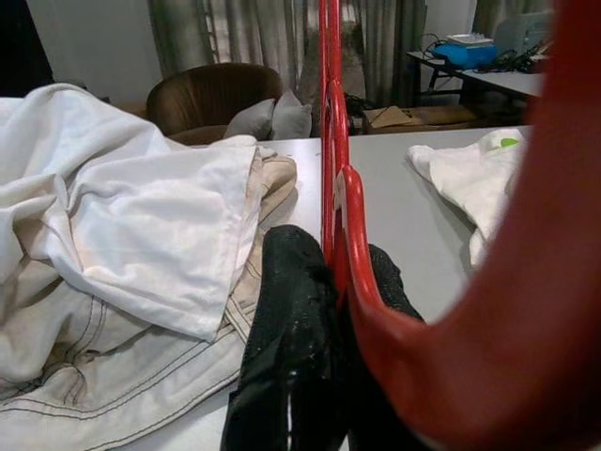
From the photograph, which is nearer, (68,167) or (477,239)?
(68,167)

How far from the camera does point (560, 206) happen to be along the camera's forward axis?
0.050m

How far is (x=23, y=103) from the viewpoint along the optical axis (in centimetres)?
25.3

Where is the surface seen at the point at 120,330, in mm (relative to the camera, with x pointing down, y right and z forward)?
(61, -106, 223)

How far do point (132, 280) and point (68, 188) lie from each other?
77 millimetres

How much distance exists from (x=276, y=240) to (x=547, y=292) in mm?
54

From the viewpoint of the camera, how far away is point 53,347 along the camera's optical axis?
229mm

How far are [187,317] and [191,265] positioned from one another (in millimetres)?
32

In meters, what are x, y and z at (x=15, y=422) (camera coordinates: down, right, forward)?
(0.107, -0.156, 0.210)

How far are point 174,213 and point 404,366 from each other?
0.215m

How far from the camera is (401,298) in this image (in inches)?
2.91

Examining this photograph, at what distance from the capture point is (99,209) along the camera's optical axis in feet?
0.744

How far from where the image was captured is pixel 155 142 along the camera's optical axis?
0.962ft

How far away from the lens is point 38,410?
21.4cm

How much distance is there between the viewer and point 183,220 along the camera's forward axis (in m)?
0.250

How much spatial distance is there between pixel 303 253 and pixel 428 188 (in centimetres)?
44.7

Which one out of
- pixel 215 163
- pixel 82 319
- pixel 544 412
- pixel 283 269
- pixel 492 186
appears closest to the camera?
pixel 544 412

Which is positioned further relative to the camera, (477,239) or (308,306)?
(477,239)

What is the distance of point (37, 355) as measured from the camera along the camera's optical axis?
0.675ft

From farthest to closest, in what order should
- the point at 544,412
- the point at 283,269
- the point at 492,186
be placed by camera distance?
the point at 492,186, the point at 283,269, the point at 544,412

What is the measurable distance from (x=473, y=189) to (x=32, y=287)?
42.1 cm

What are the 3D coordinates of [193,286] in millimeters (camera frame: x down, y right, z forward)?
(36, -64, 229)

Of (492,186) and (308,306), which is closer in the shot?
(308,306)
